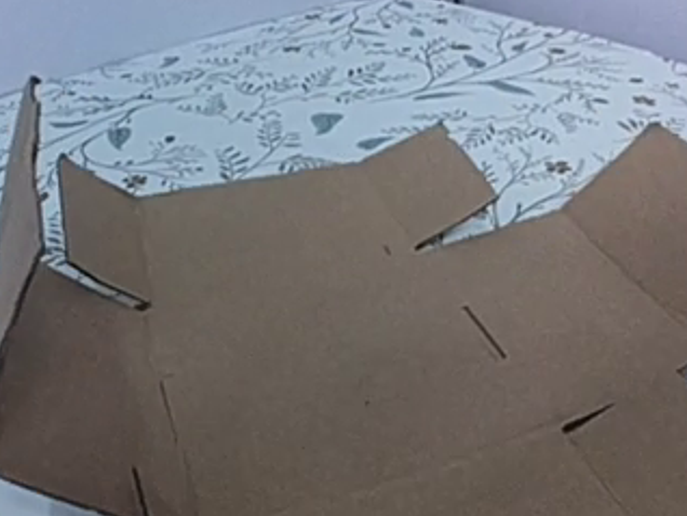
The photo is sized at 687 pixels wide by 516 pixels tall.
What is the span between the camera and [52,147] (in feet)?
1.278

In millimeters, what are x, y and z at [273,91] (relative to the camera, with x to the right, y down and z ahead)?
(-44, -105, 456)

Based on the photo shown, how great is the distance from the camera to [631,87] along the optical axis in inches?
18.31

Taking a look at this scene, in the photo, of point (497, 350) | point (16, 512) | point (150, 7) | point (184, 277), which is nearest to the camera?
point (16, 512)

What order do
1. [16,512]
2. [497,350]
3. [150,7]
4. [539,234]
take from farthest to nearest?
1. [150,7]
2. [539,234]
3. [497,350]
4. [16,512]

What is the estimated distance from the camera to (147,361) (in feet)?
0.785

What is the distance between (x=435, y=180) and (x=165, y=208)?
0.406ft

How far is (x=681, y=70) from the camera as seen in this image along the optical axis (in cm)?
49.7

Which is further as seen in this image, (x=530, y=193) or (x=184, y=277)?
(x=530, y=193)

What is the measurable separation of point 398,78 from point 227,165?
0.160m

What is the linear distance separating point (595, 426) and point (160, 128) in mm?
295

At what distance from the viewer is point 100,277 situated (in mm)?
256

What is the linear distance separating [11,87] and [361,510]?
409 millimetres

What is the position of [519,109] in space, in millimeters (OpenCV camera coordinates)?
(107, -88, 431)

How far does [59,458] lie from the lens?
0.175 m

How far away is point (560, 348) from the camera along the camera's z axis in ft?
0.803

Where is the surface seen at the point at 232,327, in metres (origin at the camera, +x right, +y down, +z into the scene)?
(-0.039, 0.025, 0.257)

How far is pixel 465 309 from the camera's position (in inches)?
10.45

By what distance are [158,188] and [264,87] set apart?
0.478 ft

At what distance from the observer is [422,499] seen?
19.5cm

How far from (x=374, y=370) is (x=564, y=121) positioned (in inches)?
9.51

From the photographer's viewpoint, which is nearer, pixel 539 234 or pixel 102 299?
pixel 102 299

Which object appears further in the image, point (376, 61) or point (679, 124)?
point (376, 61)
